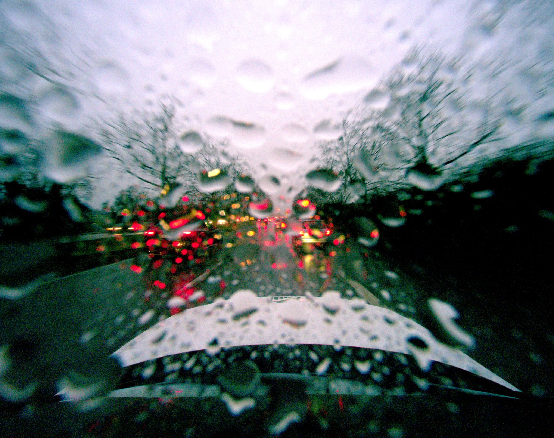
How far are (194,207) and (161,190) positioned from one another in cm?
1972

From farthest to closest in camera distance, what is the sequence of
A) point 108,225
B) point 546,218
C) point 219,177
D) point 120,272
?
point 108,225
point 219,177
point 546,218
point 120,272

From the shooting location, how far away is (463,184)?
36.7 feet

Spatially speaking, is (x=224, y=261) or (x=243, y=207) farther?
(x=243, y=207)

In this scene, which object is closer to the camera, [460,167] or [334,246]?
[334,246]

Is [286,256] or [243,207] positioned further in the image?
[243,207]

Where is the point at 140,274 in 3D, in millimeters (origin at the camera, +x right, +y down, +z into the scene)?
(-4149, 1647, 6142)

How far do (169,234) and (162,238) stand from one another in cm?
54

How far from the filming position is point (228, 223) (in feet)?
197

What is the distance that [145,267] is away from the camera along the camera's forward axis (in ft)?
20.6

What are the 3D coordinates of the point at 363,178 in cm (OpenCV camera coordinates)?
(978, -453, 2453)

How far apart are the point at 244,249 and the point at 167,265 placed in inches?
154

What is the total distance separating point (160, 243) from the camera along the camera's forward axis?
659cm

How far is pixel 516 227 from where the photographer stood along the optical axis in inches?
291

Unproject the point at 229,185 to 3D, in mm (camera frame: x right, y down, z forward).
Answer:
(-7913, -4845, 31777)

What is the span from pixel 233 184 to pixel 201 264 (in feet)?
87.0

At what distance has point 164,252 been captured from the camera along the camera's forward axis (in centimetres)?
651

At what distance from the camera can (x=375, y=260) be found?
726 centimetres

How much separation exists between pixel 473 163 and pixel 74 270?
1828 centimetres

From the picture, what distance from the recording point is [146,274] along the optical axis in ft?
20.2

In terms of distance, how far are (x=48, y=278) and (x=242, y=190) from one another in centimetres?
2866

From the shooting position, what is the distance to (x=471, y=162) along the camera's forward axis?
10.5 metres

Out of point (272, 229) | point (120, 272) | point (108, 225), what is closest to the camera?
point (120, 272)
